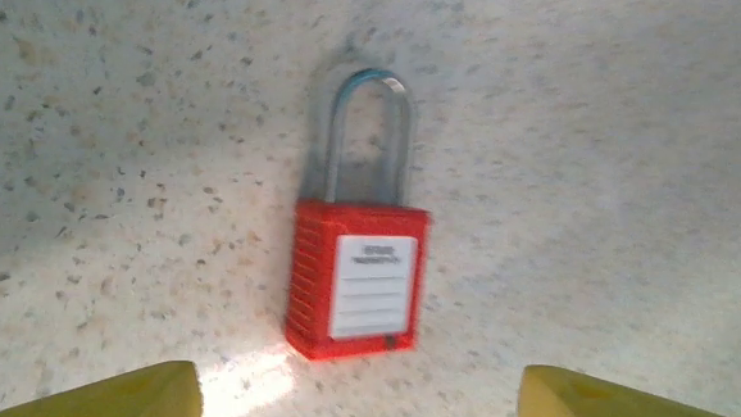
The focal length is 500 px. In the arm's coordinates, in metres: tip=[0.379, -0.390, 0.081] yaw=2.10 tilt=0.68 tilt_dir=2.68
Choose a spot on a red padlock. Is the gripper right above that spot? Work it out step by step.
Red padlock: at (358, 258)
Where the gripper would land: (235, 300)
Gap right in the picture ≈ 0.029 m
Gap up in the picture ≈ 0.014 m
Picture right, in the arm's axes = (cos(yaw), sin(yaw)) = (cos(2.10), sin(2.10)) = (-0.505, 0.863)
Picture up, in the arm's axes = (-sin(yaw), cos(yaw)) = (-0.863, -0.505)
Move = gap right * picture right + gap up * picture up = 0.029 * (-0.505, 0.863) + 0.014 * (-0.863, -0.505) = (-0.027, 0.018) m
New position = tip + move = (0.379, -0.390) + (-0.027, 0.018) = (0.352, -0.372) m
Length of the move = sqrt((-0.027)^2 + 0.018^2) = 0.032 m
Lined up (within 0.02 m)? 0.032 >= 0.02, so no
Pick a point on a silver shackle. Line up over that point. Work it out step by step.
Silver shackle: at (398, 155)
Where the gripper would land: (235, 300)
Gap right in the picture ≈ 0.057 m
Gap up in the picture ≈ 0.043 m
Picture right, in the arm's axes = (cos(yaw), sin(yaw)) = (cos(2.10), sin(2.10)) = (-0.505, 0.863)
Picture up, in the arm's axes = (-sin(yaw), cos(yaw)) = (-0.863, -0.505)
Move = gap right * picture right + gap up * picture up = 0.057 * (-0.505, 0.863) + 0.043 * (-0.863, -0.505) = (-0.066, 0.027) m
New position = tip + move = (0.379, -0.390) + (-0.066, 0.027) = (0.313, -0.363) m
Length of the move = sqrt((-0.066)^2 + 0.027^2) = 0.071 m
Lined up before the move (within 0.02 m)? 0.071 >= 0.02, so no
